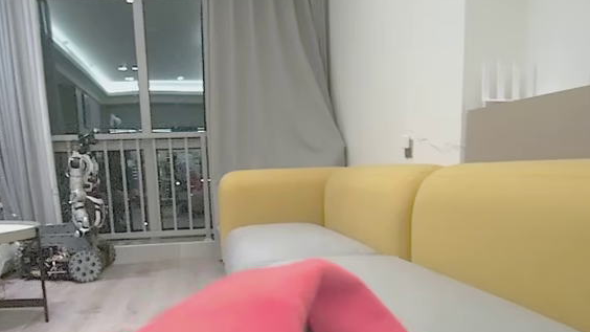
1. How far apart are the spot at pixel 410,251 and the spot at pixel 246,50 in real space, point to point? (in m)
2.29 metres
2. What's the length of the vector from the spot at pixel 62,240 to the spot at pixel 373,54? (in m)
2.18 metres
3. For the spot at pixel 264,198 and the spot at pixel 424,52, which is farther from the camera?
the spot at pixel 264,198
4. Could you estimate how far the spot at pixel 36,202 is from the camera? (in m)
3.54 metres
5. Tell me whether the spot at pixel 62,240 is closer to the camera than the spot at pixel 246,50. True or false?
true
